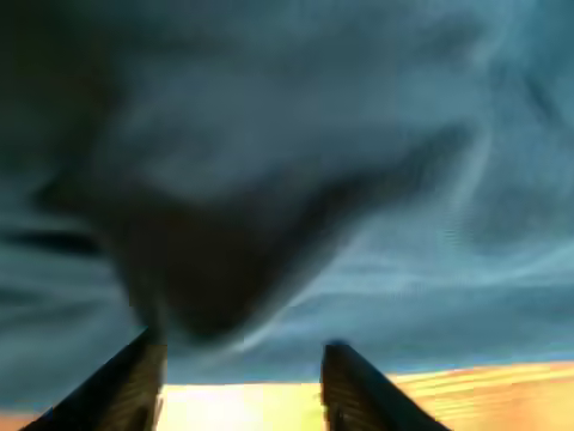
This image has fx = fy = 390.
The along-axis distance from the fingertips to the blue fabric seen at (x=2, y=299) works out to five centimetres.
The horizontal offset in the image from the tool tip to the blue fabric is nine centimetres to the left.
